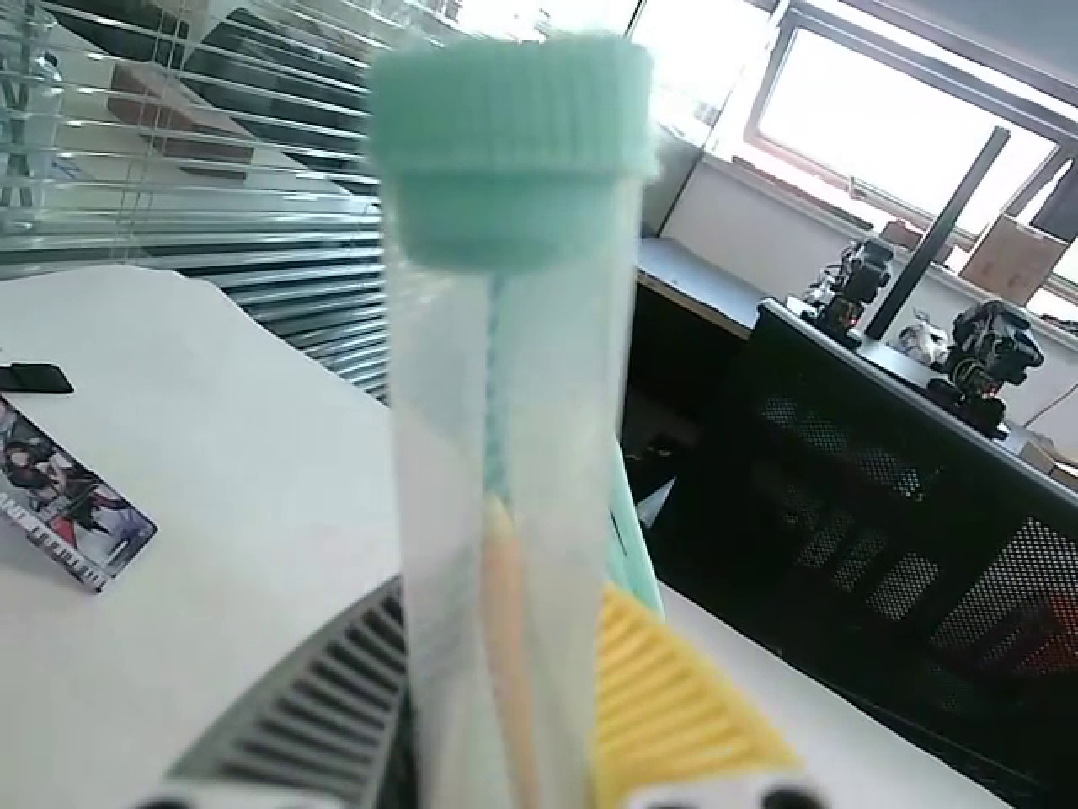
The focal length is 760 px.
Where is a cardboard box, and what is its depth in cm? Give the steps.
Pixel: (1013, 260)
Edges: (980, 240), (1045, 277)
Size in pixels = sqrt((1045 - 980)^2 + (277 - 240)^2) = 75 px
Actual size: about 17.0 cm
Distance = focal length * actual size / size in pixels = 760 * 17.0 / 75 = 172.3 cm
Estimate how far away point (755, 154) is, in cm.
207.7
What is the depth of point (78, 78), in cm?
53.8
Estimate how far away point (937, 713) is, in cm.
65.3
